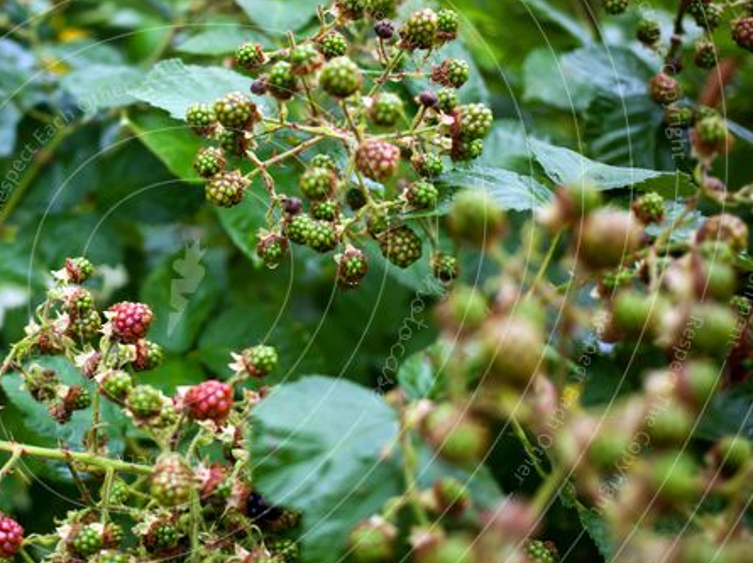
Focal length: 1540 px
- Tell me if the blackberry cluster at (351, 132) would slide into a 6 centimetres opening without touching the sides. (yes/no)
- No
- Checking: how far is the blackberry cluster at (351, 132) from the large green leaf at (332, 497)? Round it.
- That's roughly 12 centimetres.
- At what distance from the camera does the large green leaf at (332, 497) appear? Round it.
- Approximately 45 centimetres.
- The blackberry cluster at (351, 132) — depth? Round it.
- That's 48 centimetres.
